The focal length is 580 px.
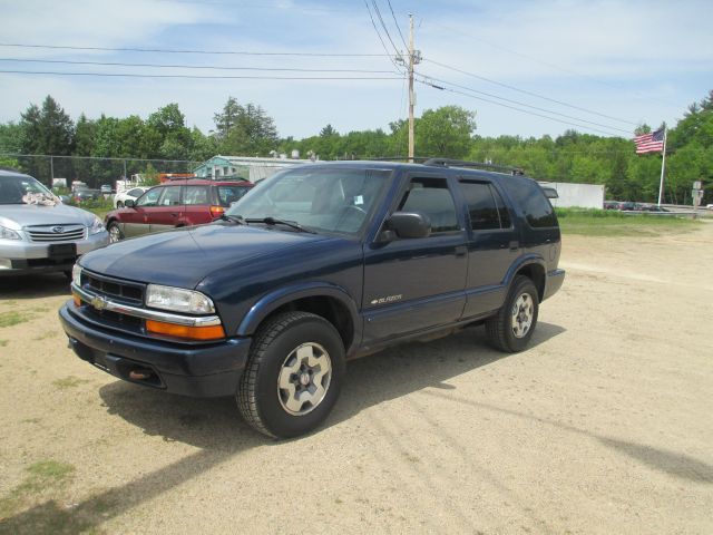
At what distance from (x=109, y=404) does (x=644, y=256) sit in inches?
628

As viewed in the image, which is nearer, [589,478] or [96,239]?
[589,478]

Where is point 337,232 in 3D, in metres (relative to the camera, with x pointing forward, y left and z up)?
(4.21, 0.14, 0.26)

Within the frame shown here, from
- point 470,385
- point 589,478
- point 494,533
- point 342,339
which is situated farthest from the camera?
point 470,385

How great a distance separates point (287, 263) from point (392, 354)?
2439 millimetres

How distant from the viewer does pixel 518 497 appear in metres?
3.21

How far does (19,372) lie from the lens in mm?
4812

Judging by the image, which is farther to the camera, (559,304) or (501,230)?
(559,304)

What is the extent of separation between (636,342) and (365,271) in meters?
4.23

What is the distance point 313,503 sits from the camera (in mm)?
3064

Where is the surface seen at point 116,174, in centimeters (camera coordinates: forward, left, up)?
(2734, 1140, 442)

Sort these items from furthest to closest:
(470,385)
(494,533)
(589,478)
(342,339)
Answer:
(470,385) → (342,339) → (589,478) → (494,533)

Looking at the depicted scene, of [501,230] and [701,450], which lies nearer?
[701,450]

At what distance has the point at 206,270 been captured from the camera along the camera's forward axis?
3.38 meters

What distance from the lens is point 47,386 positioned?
14.9ft

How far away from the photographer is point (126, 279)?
353 cm

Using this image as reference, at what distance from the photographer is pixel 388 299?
4312mm

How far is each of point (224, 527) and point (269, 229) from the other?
2.16 metres

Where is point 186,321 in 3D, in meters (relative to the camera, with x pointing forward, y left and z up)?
(3.27, 0.96, -0.31)

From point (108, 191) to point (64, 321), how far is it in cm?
2445

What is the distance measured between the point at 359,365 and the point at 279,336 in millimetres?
2025

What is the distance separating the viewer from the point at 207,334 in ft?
10.8

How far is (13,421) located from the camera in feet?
12.7
